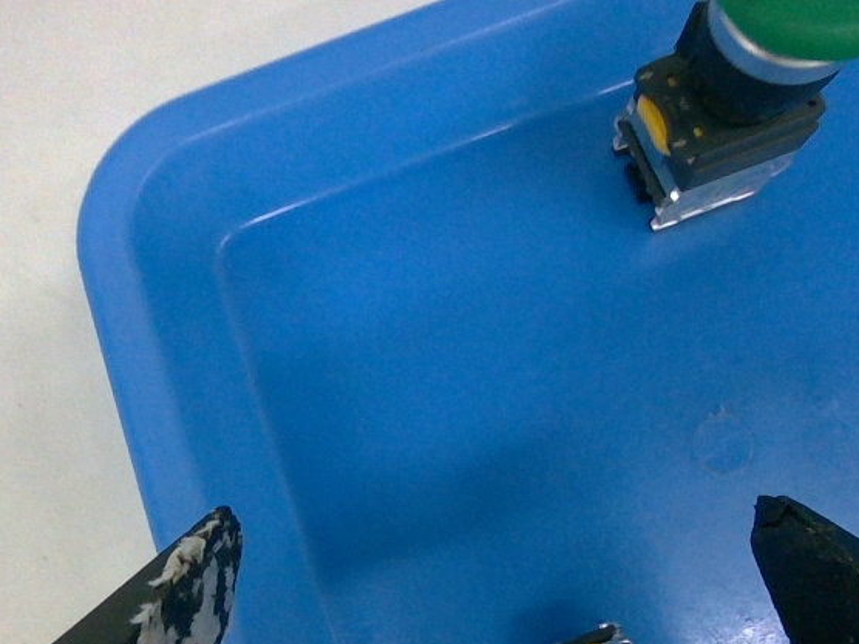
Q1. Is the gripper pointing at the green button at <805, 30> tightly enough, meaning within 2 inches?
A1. no

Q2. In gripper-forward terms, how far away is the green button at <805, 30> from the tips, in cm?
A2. approximately 4.6 centimeters

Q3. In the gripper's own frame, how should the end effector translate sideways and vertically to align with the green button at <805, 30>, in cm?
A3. right 5.2 centimeters, then up 6.9 centimeters

